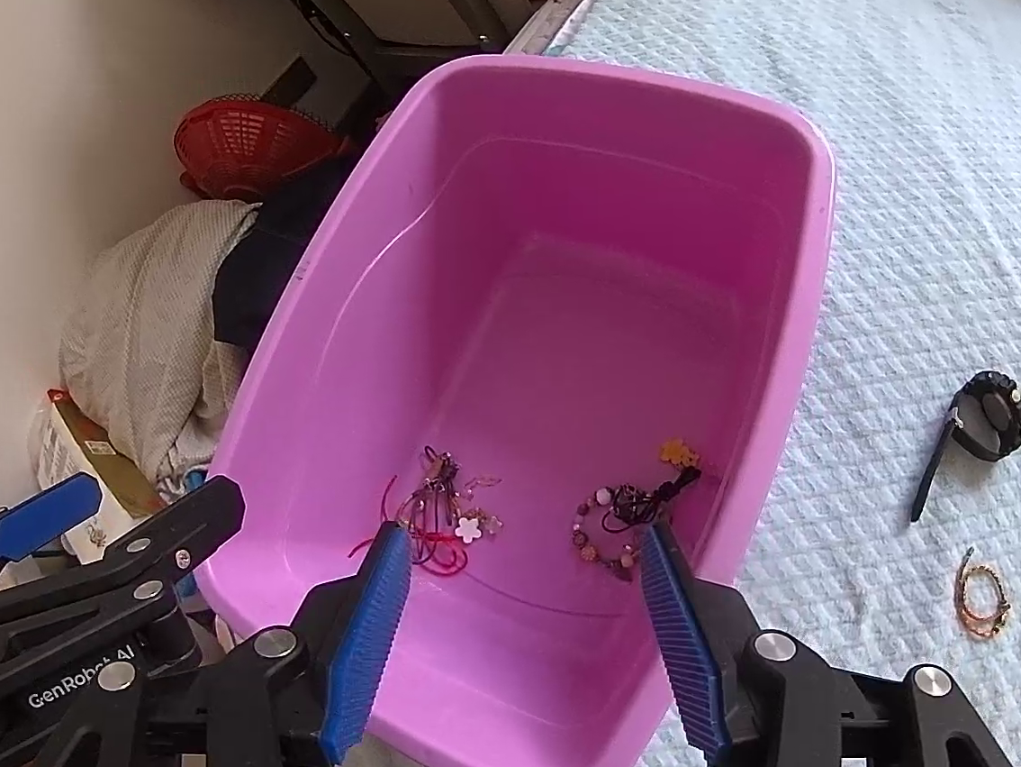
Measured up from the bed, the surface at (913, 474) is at 0.0 inches.
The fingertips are 10.5 inches off the bed.
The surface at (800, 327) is 7.1 inches above the bed.
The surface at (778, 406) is 7.1 inches above the bed.
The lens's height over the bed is 15.6 inches.
